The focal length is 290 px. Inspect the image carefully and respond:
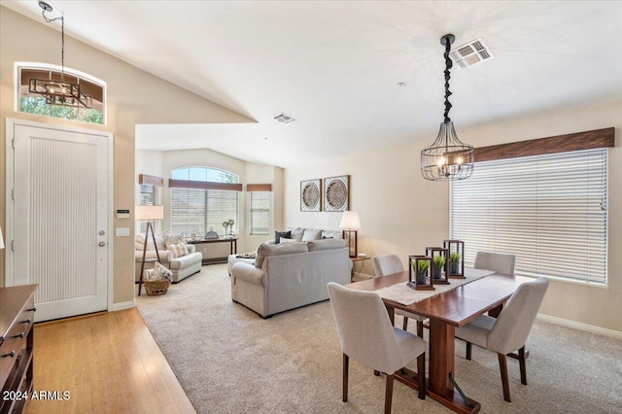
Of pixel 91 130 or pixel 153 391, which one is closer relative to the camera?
pixel 153 391

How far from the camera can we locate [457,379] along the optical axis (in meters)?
2.40

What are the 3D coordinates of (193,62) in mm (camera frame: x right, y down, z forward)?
(-1527, -1882, 3727)

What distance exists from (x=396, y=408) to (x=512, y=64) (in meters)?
3.25

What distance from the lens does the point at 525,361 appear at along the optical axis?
8.18ft

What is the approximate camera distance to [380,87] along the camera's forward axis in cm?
355

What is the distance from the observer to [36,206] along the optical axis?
134 inches

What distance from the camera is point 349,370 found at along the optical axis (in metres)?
2.51

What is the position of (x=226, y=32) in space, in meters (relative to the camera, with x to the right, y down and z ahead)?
(-0.89, -1.84, 3.01)

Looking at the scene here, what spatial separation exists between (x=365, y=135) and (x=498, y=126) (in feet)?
6.45

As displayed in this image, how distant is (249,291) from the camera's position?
394cm

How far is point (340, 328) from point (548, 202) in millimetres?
3334

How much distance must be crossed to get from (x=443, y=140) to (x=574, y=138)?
1.43m

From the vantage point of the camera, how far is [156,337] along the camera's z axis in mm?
3150

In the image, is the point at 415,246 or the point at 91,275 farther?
the point at 415,246

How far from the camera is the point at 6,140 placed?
10.7 feet

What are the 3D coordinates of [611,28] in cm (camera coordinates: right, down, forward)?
(240, -142, 228)

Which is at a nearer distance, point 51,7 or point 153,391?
point 153,391

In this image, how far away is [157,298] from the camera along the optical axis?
14.9ft

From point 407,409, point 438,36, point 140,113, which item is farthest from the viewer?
point 140,113

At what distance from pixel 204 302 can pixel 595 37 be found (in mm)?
5279

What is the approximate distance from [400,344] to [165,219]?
6.71 m

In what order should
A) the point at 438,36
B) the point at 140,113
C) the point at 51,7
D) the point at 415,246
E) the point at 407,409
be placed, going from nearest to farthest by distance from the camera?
1. the point at 407,409
2. the point at 438,36
3. the point at 51,7
4. the point at 140,113
5. the point at 415,246
